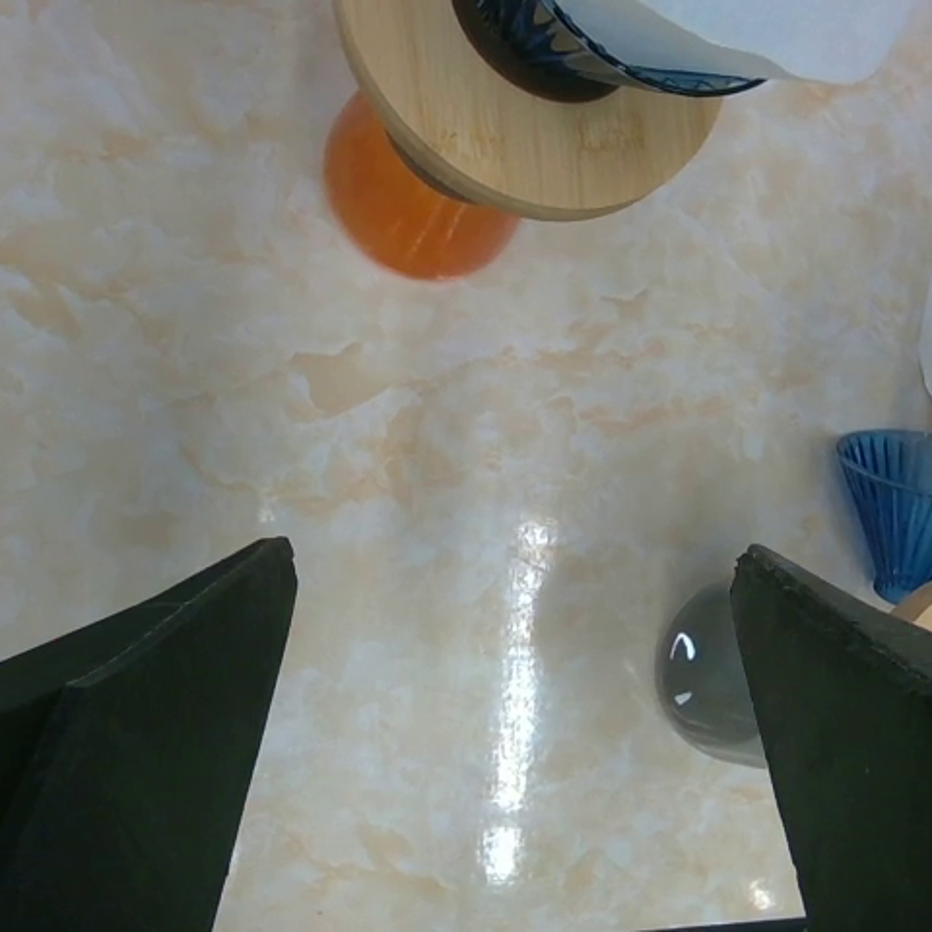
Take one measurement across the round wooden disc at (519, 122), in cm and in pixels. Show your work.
Physical size ≈ 9.5 cm
Edges: (348, 59), (668, 178)
Size in pixels = √((668 - 348)² + (178 - 59)²) = 341 px
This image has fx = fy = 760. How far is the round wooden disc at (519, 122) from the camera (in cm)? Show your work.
Depth = focal length × physical size / size in pixels = 760 × 9.5 / 341 = 21.2 cm
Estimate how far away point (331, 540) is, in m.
0.323
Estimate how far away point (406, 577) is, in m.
0.334
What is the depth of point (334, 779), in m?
0.320
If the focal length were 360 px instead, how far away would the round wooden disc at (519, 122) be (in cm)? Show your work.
Depth = focal length × physical size / size in pixels = 360 × 9.5 / 341 = 10.0 cm
